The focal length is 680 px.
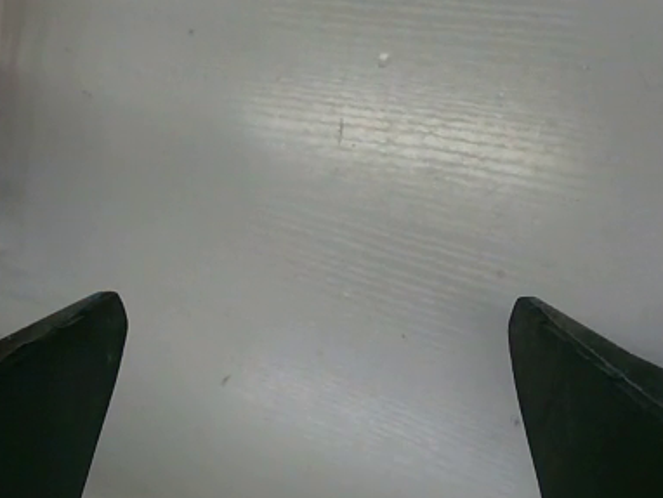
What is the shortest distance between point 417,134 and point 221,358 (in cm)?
15.0

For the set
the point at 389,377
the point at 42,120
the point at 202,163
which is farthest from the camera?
the point at 42,120

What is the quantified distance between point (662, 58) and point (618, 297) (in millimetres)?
93

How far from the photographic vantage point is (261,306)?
337 millimetres

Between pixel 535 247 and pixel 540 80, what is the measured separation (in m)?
0.07

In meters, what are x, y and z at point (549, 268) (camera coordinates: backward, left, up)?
(-0.276, -0.089, -0.008)

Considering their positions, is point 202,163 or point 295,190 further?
point 202,163

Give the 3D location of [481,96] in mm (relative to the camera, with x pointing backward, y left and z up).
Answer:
(-284, -63, 64)

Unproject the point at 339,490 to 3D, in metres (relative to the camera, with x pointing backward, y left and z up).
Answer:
(-0.324, -0.004, -0.113)

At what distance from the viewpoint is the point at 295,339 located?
330 millimetres

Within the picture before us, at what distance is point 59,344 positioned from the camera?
11.9 cm

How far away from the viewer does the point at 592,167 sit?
0.876ft

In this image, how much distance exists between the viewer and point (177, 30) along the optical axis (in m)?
0.35

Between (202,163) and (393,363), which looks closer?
(393,363)

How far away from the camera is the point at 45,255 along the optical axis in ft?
1.31

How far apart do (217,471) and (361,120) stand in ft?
0.63

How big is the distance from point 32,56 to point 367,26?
0.703 feet

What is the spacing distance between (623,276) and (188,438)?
23.0 cm

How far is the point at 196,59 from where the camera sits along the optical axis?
0.35 meters

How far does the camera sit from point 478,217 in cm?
28.8

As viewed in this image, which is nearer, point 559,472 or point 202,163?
point 559,472

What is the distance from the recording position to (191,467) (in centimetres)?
36.1

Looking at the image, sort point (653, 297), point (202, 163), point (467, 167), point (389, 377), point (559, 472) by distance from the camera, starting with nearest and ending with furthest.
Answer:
point (559, 472) < point (653, 297) < point (467, 167) < point (389, 377) < point (202, 163)
